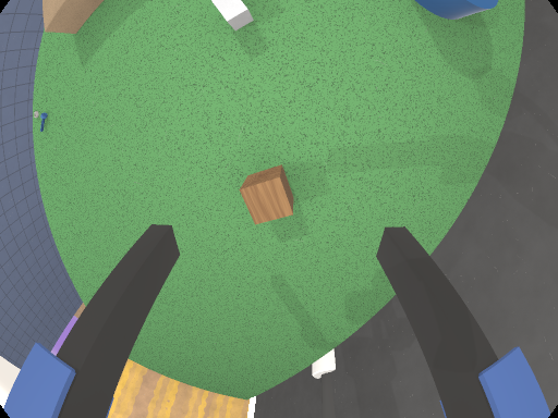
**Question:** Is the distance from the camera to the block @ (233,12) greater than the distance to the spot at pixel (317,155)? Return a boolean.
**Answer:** False

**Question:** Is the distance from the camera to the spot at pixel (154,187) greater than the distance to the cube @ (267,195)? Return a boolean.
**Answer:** True

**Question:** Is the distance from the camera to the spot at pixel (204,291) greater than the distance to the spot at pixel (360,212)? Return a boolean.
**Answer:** True

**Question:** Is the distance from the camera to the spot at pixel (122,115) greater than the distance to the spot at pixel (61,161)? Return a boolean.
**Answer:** False

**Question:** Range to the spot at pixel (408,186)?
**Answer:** 17.9 cm.

